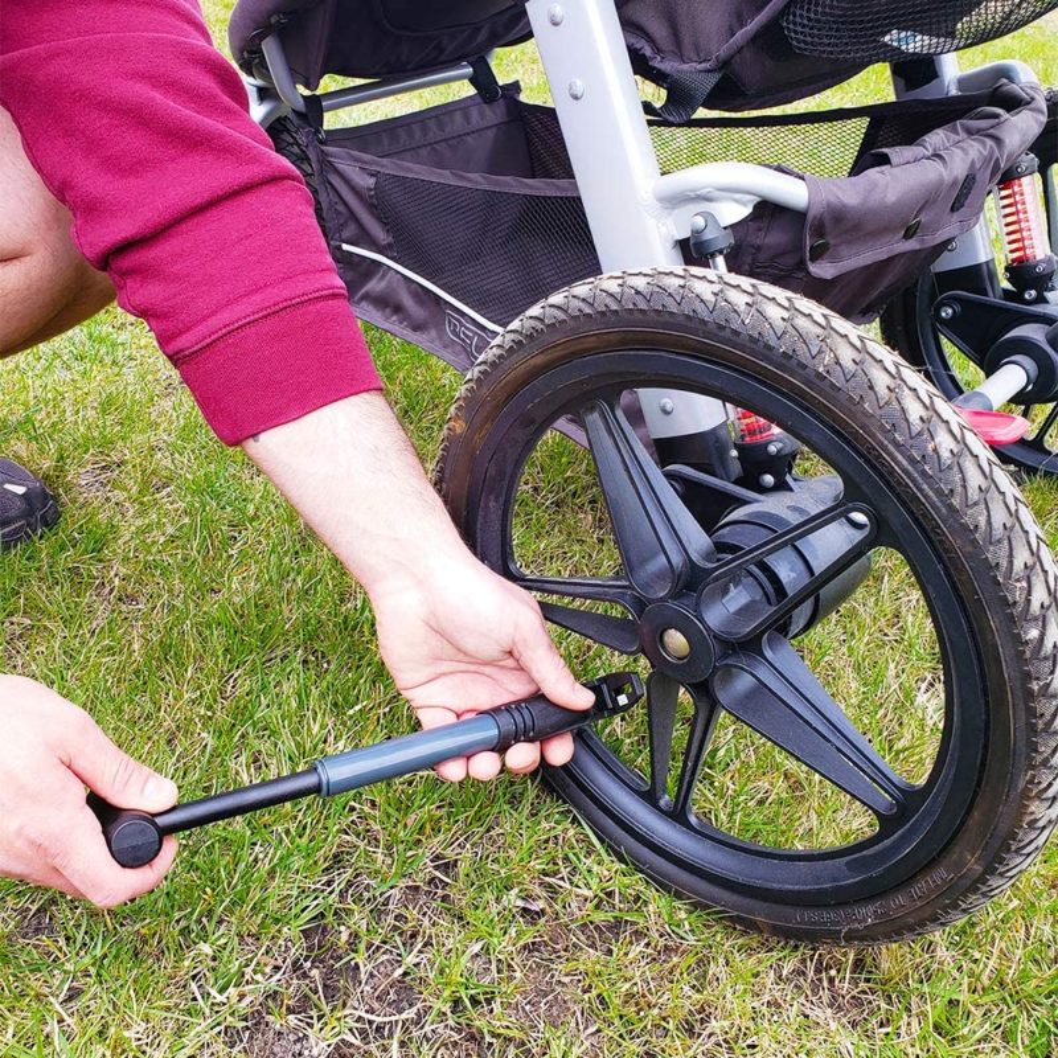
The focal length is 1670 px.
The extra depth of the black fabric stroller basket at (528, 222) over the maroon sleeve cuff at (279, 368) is 26.0 centimetres.
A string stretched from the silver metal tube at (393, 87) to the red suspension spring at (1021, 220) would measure 46.4 centimetres.
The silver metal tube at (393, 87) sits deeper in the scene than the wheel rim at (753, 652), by 36.1 centimetres.
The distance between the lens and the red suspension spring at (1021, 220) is 113.1 centimetres.
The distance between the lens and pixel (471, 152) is 123.6 centimetres.
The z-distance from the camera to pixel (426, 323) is 112.3 centimetres.
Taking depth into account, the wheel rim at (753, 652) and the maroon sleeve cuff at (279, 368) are 29.0 centimetres apart.
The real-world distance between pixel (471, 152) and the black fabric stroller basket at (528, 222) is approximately 13.1 centimetres.
